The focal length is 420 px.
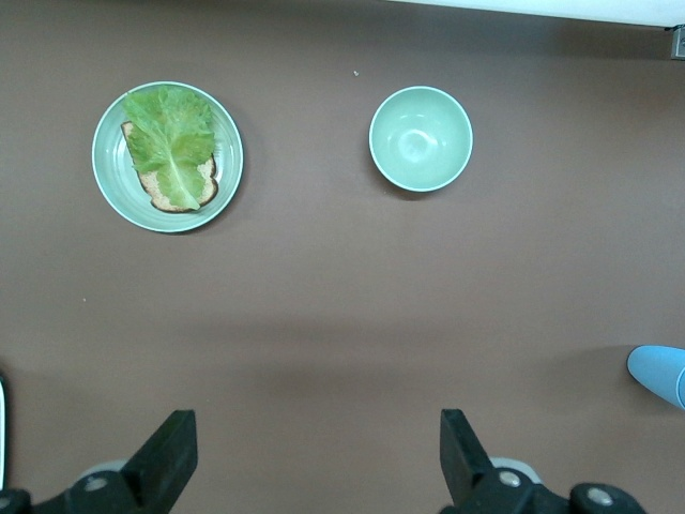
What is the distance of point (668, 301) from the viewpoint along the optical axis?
0.610 meters

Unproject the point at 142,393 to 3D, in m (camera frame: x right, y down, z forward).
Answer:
(-0.291, 0.189, 0.590)

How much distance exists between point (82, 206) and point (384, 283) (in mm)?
437

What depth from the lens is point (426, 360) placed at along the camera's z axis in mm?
601

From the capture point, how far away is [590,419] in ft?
2.015

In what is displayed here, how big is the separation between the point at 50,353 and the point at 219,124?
1.321ft

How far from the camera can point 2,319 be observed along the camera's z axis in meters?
0.578

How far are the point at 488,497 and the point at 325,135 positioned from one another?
54.1 centimetres

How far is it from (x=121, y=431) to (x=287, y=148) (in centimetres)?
46.9

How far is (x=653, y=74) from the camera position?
59.2cm

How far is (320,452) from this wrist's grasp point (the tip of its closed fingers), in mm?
489

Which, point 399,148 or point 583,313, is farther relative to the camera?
point 583,313

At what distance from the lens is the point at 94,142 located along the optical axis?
0.546 metres

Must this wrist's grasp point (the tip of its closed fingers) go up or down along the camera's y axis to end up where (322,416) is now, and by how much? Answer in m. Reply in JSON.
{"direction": "down", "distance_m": 0.161}

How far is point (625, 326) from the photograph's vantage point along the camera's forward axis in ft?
1.999

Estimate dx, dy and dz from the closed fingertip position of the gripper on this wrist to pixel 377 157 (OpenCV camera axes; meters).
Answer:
(0.052, -0.200, 0.386)

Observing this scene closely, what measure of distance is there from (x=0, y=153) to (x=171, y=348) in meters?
0.355

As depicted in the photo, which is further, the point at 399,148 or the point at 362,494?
the point at 362,494

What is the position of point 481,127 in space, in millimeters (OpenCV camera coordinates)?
(192, -190, 587)

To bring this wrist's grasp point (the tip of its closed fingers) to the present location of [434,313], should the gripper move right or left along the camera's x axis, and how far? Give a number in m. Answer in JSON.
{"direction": "right", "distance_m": 0.137}

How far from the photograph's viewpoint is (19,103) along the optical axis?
0.564 m

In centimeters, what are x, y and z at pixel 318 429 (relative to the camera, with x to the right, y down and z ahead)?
(-4.0, 24.4, 60.1)

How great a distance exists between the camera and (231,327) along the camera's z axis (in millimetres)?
589

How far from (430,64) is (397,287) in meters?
0.318
